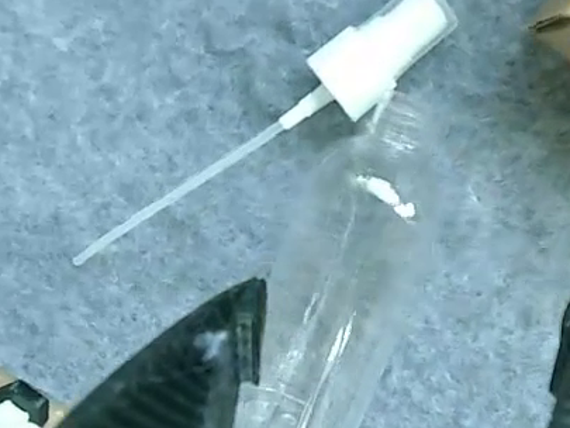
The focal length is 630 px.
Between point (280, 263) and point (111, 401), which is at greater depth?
Point (280, 263).
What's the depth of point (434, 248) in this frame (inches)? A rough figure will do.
Around 8 inches.
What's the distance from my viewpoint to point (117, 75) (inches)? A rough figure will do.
Around 8 inches.
